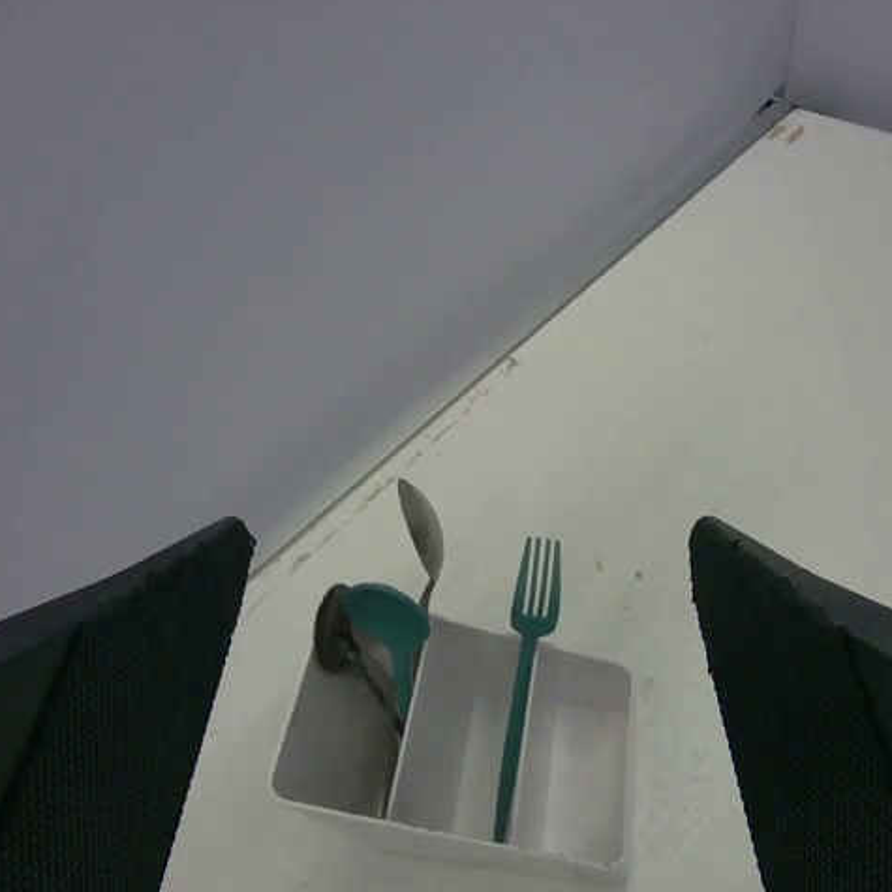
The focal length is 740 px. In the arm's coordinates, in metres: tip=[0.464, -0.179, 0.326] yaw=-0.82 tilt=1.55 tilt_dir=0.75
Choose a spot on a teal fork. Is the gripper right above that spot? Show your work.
Teal fork: pixel (536, 592)
Where the gripper would land: (597, 875)
Offset right in the picture ≈ -0.009 m
Offset up in the picture ≈ 0.099 m
Picture right, in the arm's axes = (cos(yaw), sin(yaw)) = (cos(-0.82), sin(-0.82)) = (0.682, -0.731)
Picture up, in the arm's axes = (-sin(yaw), cos(yaw)) = (0.731, 0.682)
Move = offset right × picture right + offset up × picture up = -0.009 × (0.682, -0.731) + 0.099 × (0.731, 0.682) = (0.066, 0.074) m
New position = tip + move = (0.464, -0.179) + (0.066, 0.074) = (0.530, -0.105) m
Distance to move = √(0.066² + 0.074²) = 0.099 m
Lined up (within 0.02 m)? 0.099 ≥ 0.02, so no
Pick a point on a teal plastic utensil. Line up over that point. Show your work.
Teal plastic utensil: pixel (382, 609)
Where the gripper would land: (597, 875)
Offset right in the picture ≈ -0.076 m
Offset up in the picture ≈ 0.084 m
Picture right, in the arm's axes = (cos(yaw), sin(yaw)) = (cos(-0.82), sin(-0.82)) = (0.682, -0.731)
Picture up, in the arm's axes = (-sin(yaw), cos(yaw)) = (0.731, 0.682)
Move = offset right × picture right + offset up × picture up = -0.076 × (0.682, -0.731) + 0.084 × (0.731, 0.682) = (0.010, 0.113) m
New position = tip + move = (0.464, -0.179) + (0.010, 0.113) = (0.474, -0.066) m
Distance to move = √(0.010² + 0.113²) = 0.113 m
Lined up before the move (within 0.02 m)? 0.113 ≥ 0.02, so no
